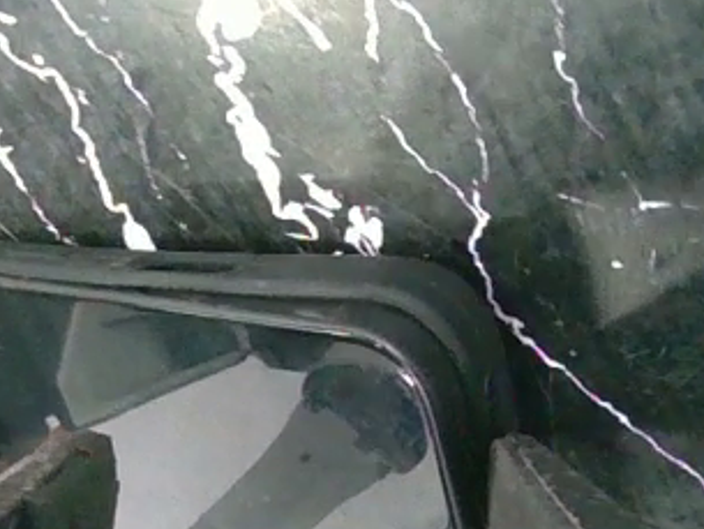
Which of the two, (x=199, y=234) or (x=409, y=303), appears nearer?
(x=409, y=303)

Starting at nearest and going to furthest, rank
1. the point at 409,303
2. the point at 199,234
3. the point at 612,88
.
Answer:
1. the point at 612,88
2. the point at 409,303
3. the point at 199,234

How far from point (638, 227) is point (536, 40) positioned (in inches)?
1.09

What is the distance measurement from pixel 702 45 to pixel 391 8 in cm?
4.2

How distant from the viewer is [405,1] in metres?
0.136

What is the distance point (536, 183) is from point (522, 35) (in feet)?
0.067

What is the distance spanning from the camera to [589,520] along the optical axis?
0.338ft

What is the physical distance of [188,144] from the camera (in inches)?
6.76

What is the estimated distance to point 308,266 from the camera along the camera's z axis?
16.0cm

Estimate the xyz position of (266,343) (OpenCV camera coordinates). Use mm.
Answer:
(-13, 13, 158)

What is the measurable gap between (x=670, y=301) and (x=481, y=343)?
2.8 cm

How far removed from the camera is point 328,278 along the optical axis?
0.507 feet

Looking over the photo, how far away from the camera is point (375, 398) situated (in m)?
0.150

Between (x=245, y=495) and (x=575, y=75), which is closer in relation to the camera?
(x=575, y=75)

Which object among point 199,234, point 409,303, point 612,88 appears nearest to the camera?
point 612,88

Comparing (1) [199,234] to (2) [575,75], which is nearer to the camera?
(2) [575,75]

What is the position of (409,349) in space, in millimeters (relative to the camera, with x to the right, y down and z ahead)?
(8, 12, 143)

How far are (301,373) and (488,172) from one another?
0.043 metres

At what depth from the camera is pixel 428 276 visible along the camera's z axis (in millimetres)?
151

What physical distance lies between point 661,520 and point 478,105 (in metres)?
0.071

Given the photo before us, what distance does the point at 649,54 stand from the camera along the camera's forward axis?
121 millimetres

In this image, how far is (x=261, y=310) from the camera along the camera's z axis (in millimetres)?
156

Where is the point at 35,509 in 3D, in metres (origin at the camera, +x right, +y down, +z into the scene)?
(-0.035, 0.027, 0.110)
